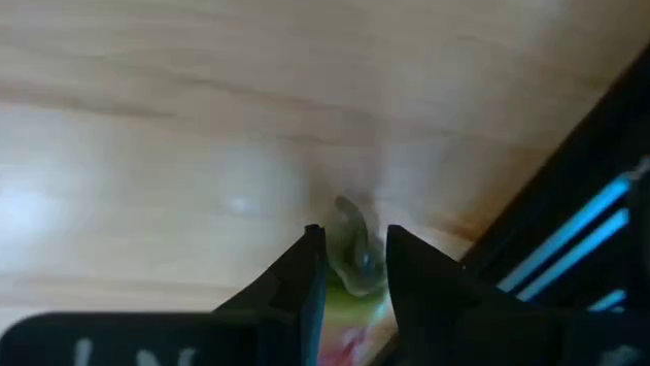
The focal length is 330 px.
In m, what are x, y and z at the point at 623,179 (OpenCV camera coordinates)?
(0.094, -0.001, 0.104)

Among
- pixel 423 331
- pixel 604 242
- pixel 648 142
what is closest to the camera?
pixel 423 331

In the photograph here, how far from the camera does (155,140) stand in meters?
0.091

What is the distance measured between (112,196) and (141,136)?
26mm

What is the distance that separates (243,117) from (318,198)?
0.037 metres

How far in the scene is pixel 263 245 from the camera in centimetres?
12.3

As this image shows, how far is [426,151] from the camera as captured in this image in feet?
0.334

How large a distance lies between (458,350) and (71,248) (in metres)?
0.128

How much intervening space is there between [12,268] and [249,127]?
0.364ft

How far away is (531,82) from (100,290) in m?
0.171

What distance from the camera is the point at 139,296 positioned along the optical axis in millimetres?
141

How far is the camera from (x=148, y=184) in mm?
100

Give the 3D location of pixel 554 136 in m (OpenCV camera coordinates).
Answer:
(0.071, -0.014, 0.102)

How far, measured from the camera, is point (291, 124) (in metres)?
0.092

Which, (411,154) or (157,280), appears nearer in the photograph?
(411,154)

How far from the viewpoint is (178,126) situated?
8.8cm

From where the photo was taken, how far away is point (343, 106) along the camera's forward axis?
0.088m

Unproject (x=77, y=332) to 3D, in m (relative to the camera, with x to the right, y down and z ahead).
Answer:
(-0.026, 0.015, 0.034)

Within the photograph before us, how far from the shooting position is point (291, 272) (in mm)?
70

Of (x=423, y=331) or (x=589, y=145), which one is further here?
(x=589, y=145)

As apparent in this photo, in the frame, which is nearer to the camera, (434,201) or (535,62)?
(535,62)

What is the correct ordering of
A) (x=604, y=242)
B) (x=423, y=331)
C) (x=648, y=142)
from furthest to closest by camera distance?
1. (x=604, y=242)
2. (x=648, y=142)
3. (x=423, y=331)

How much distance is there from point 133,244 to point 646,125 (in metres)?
0.166
